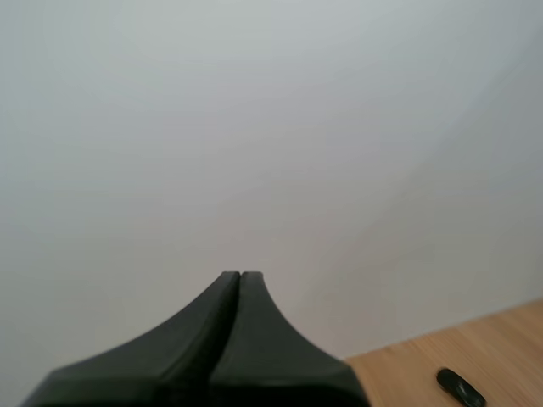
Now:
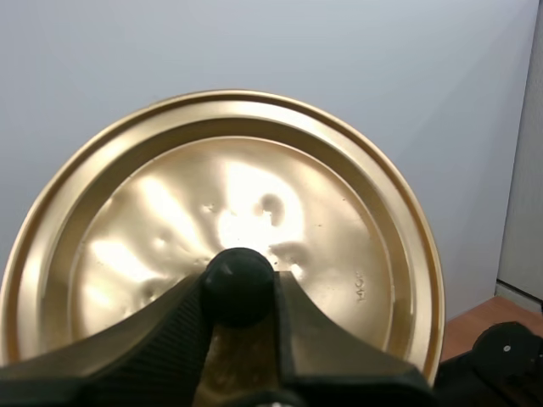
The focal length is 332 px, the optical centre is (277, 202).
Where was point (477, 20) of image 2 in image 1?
out of view
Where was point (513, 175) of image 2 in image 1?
out of view
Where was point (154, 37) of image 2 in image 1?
out of view
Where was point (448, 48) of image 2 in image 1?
out of view
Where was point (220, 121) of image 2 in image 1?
out of view
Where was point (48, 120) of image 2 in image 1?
[168, 60]
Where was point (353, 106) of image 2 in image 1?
[429, 34]
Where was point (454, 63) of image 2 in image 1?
out of view
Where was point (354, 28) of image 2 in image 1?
out of view
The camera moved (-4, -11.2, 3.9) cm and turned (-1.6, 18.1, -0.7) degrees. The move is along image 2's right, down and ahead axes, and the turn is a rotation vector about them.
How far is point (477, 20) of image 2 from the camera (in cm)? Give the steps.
Same point in image 1: out of view, so can't triangulate
Depth: about 51.4 cm
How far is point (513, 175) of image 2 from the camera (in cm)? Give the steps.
Same point in image 1: out of view, so can't triangulate
Depth: about 67.7 cm
